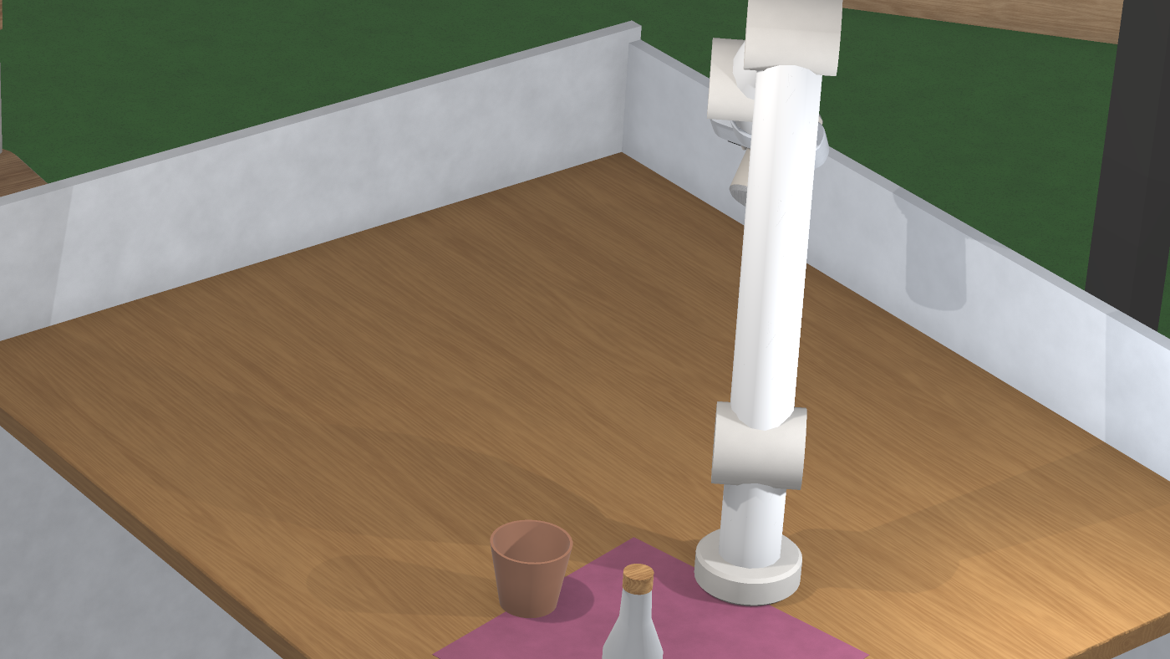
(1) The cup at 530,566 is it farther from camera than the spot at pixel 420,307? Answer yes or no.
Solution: no
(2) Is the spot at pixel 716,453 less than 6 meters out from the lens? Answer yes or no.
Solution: yes
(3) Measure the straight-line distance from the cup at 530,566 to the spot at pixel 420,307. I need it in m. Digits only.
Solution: 0.71
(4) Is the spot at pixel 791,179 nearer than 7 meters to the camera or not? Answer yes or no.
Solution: yes
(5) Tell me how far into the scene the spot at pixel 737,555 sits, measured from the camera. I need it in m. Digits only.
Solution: 4.06
